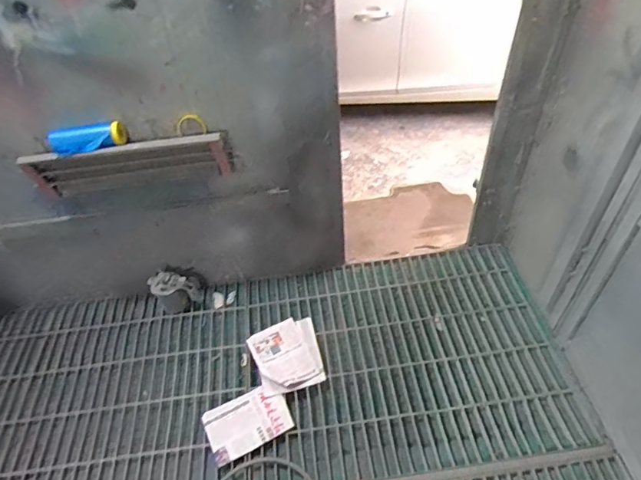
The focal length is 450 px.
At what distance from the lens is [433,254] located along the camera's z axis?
2093 millimetres

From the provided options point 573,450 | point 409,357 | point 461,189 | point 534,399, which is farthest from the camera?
point 461,189

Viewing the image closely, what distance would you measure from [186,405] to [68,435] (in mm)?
416

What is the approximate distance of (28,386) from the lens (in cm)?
175.1

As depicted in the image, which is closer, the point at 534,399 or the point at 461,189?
the point at 534,399

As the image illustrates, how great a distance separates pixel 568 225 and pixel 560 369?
524mm

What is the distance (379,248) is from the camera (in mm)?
2426

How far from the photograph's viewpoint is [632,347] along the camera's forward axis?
1.299 m

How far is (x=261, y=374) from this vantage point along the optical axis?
170.6 centimetres

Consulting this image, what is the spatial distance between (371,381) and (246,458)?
0.507m

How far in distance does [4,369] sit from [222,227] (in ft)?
3.460

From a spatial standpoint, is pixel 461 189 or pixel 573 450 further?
pixel 461 189

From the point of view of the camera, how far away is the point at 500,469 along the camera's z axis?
1415mm

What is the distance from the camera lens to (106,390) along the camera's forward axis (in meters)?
1.731

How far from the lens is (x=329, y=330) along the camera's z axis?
6.168ft

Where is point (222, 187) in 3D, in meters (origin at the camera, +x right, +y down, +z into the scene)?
(-0.358, -0.192, 1.650)

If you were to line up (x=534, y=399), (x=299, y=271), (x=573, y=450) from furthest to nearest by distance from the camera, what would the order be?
(x=299, y=271)
(x=534, y=399)
(x=573, y=450)

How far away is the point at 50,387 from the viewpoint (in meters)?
1.748

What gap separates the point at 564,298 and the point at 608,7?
3.030ft

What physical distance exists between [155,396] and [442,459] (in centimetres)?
104.1

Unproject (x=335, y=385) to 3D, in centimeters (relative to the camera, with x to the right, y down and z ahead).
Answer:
(5.7, 53.9, 167.4)

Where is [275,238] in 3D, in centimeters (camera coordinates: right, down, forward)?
(-18.5, -0.5, 187.8)
